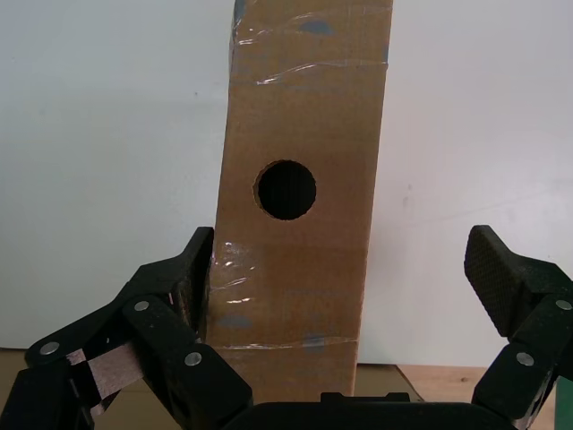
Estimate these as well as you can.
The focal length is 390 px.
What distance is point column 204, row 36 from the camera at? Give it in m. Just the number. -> 0.359
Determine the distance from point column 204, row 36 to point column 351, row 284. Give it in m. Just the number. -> 0.304
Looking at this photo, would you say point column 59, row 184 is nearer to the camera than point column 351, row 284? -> No
